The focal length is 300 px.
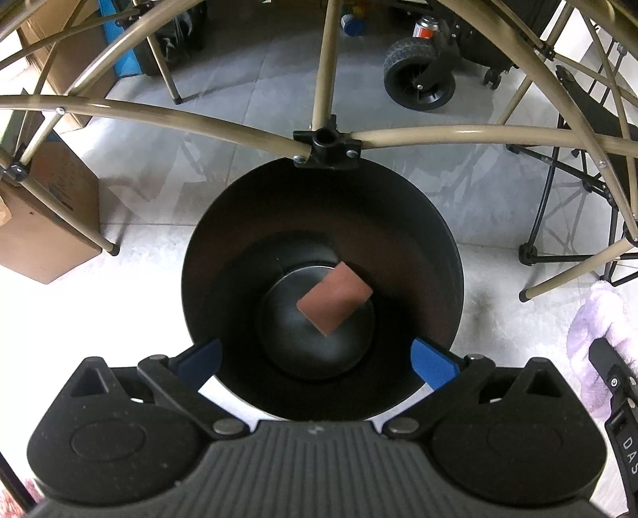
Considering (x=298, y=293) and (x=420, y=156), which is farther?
(x=420, y=156)

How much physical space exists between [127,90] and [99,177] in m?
0.353

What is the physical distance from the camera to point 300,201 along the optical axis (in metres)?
0.296

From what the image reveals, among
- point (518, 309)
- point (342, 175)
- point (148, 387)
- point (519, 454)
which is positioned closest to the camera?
point (519, 454)

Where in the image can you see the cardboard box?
(52, 215)

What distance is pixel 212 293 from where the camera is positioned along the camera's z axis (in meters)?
0.260

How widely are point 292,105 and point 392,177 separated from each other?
0.500 meters

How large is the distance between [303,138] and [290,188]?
0.256ft

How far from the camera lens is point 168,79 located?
21.83 inches

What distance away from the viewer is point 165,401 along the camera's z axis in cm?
6.9

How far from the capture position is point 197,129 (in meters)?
0.178

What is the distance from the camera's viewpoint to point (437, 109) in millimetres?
638

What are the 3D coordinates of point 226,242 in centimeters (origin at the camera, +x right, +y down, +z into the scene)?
(-8.5, -2.1, 26.8)

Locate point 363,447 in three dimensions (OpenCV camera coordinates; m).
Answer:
(0.009, 0.038, 0.052)

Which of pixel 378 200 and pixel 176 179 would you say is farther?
pixel 176 179

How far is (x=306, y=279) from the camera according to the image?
0.478 meters

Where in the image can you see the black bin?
(323, 239)

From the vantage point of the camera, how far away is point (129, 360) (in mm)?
443

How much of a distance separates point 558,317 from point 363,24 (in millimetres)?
990
